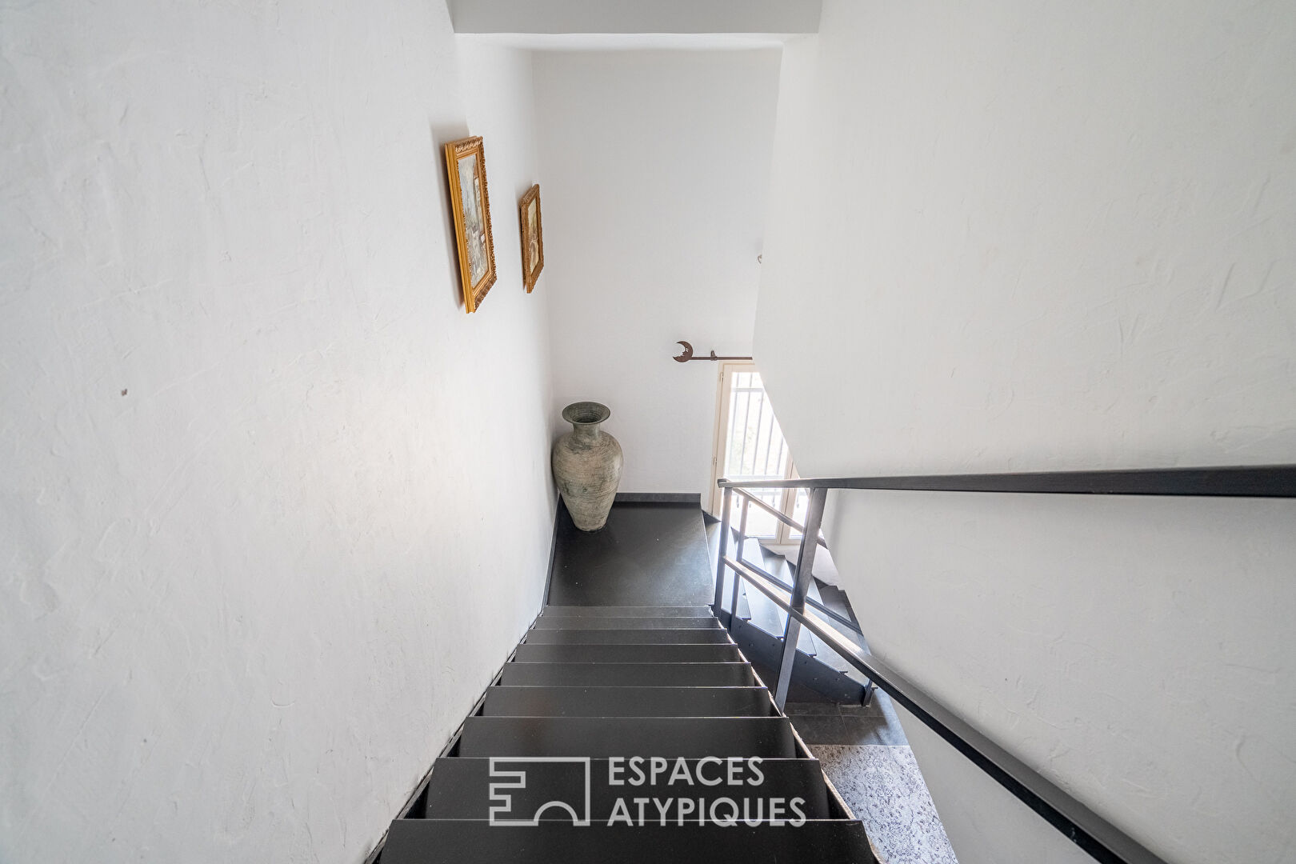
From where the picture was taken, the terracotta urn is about three hundred thirty-eight centimetres away.
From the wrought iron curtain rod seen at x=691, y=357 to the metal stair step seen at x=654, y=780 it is two hundred thirty centimetres.
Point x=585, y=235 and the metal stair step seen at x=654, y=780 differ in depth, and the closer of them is the metal stair step seen at x=654, y=780.
